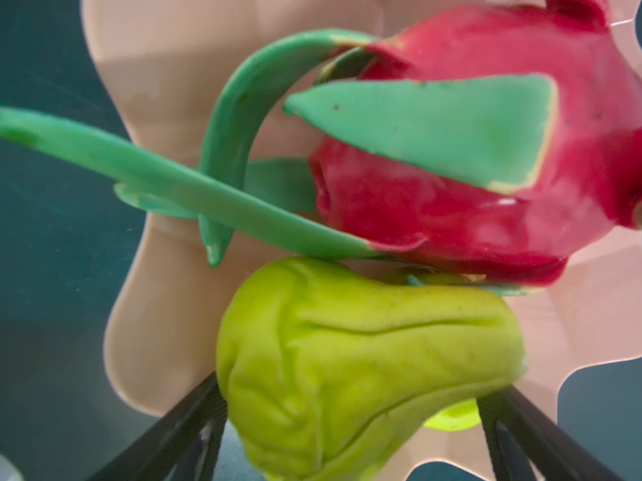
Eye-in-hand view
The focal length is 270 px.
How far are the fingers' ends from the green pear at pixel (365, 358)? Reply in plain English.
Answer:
The green pear at pixel (365, 358) sits 3.5 centimetres from the gripper's fingertips.
